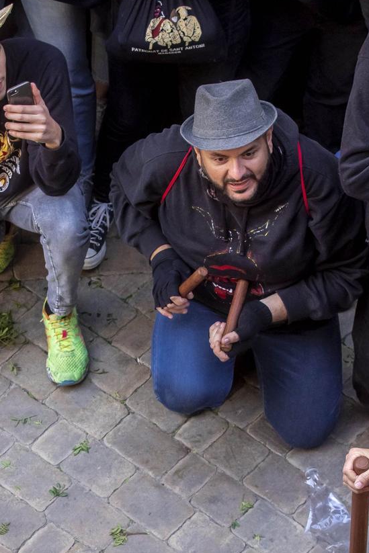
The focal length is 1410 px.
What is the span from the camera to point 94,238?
20.0 feet

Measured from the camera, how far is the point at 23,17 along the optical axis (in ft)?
20.7

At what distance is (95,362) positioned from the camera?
5.79 meters

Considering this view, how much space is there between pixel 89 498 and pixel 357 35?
2.20 meters

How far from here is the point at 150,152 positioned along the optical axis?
533cm

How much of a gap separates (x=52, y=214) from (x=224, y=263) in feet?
2.63

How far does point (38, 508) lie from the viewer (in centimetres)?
524

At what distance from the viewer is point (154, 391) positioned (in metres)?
5.57

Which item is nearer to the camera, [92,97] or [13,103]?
[13,103]

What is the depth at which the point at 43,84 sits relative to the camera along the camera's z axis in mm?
5465

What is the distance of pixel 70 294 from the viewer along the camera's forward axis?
5.68 meters

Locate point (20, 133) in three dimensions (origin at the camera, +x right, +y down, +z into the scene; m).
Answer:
(-0.59, -0.52, 5.18)

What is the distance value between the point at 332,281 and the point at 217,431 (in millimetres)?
766

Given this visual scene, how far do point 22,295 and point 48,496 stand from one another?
1095mm

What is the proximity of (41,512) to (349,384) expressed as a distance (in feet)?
4.49

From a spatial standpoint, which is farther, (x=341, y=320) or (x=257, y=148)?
(x=341, y=320)

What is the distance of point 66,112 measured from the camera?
5.55 metres

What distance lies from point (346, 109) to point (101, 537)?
1.82 m

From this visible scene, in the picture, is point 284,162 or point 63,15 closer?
point 284,162

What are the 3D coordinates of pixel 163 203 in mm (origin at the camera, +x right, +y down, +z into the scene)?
(-79, -273, 5366)

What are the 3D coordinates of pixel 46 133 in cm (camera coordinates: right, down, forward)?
(-51, -52, 524)
